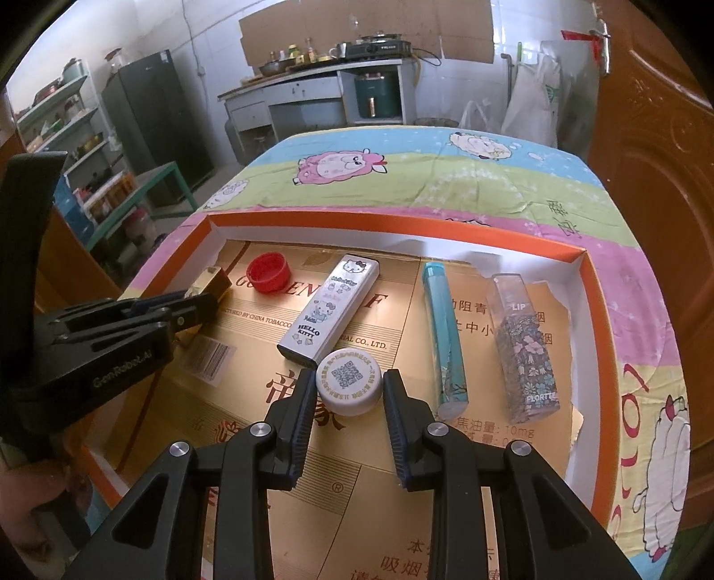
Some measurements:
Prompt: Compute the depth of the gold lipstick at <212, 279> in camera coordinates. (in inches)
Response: About 7.0 inches

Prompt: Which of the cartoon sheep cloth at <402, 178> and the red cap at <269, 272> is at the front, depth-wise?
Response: The red cap

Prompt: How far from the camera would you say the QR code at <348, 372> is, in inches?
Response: About 4.7 inches

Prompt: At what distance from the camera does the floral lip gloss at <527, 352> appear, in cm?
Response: About 10.9 centimetres

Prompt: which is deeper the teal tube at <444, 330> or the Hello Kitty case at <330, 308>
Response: The Hello Kitty case

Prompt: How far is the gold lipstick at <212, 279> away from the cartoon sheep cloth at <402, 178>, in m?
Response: About 0.206 metres

